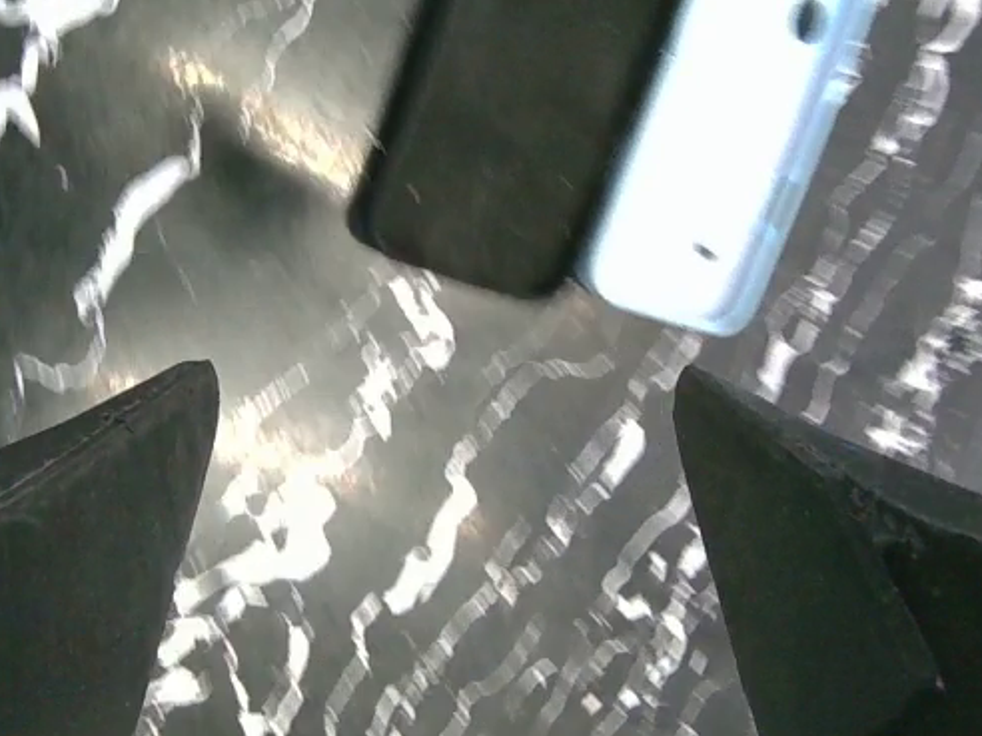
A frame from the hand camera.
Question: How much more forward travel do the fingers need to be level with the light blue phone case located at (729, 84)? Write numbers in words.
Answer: six inches

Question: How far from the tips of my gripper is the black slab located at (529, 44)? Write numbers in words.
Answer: five inches

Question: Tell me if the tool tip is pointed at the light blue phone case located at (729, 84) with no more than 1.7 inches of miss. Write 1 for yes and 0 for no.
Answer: 0

